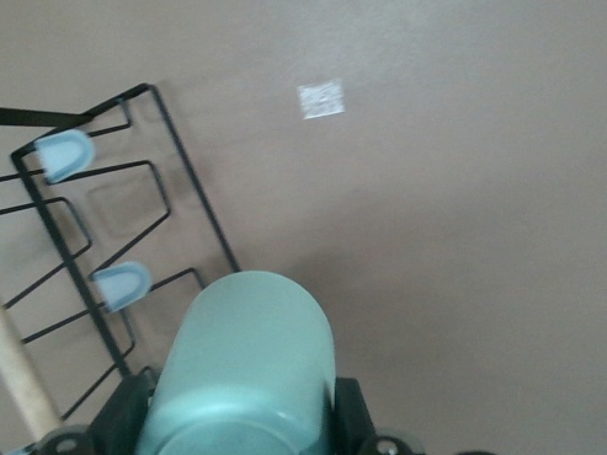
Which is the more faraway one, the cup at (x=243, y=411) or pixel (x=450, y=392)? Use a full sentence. Of the pair the cup at (x=243, y=411) and pixel (x=450, y=392), the one farther out is pixel (x=450, y=392).
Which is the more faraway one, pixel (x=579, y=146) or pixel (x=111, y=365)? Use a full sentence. Of the pair pixel (x=579, y=146) and pixel (x=111, y=365), the one farther out is pixel (x=111, y=365).
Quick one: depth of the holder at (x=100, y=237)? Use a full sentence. From the lens, the holder at (x=100, y=237) is about 378 millimetres away.
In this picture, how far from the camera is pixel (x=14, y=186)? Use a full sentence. Pixel (x=14, y=186) is at a depth of 377 millimetres.
